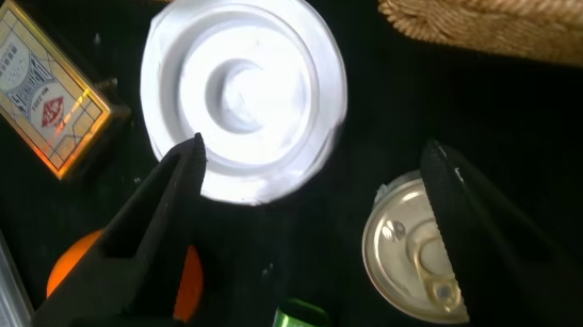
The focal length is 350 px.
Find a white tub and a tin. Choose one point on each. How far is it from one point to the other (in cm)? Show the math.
White tub: pixel (242, 91), depth ≈ 17.4 cm
Tin: pixel (422, 254), depth ≈ 15.2 cm
Gap in the image plane ≈ 11.2 cm
Depth gap = 17.4 - 15.2 = 2.2 cm
Distance = √(gap in the image plane² + depth gap²) = √(11.2² + 2.2²) = 11.4 cm
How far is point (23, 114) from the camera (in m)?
0.220
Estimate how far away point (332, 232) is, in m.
0.194
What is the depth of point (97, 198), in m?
0.233
